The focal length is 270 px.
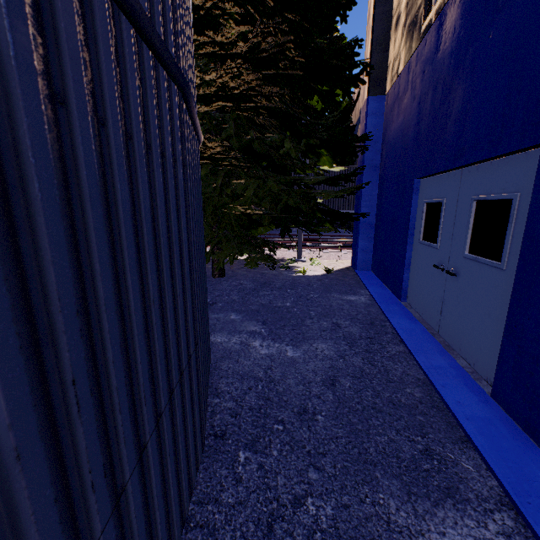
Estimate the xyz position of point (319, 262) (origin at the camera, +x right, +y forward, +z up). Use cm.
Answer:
(175, 955, 25)

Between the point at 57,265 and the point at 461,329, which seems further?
the point at 461,329

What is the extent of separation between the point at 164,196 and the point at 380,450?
2583mm

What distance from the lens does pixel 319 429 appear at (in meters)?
2.50

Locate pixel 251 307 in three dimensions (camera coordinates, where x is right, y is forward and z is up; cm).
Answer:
(-38, 560, -78)

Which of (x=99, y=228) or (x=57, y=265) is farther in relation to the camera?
(x=99, y=228)

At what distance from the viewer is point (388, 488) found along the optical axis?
6.48 feet

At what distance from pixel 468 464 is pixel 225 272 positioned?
7.37m

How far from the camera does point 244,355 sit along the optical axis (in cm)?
377

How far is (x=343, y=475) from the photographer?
2076 millimetres

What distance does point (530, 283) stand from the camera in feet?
7.87

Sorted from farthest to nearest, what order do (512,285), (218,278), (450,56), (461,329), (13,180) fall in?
(218,278) → (450,56) → (461,329) → (512,285) → (13,180)

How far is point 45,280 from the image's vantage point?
0.66 meters

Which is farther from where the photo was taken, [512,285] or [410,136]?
[410,136]

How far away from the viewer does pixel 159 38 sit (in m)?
1.27

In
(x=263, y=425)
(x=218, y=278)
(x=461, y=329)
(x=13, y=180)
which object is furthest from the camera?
(x=218, y=278)

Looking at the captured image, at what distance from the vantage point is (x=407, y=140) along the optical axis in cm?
569

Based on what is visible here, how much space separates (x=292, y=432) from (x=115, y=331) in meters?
2.12

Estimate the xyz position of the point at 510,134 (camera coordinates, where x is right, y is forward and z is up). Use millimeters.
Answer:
(2405, 2705, 1357)

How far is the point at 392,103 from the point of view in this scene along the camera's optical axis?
22.4 ft

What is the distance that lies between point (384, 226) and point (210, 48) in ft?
18.2

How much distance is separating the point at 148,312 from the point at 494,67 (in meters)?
4.26

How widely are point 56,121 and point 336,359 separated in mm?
3669
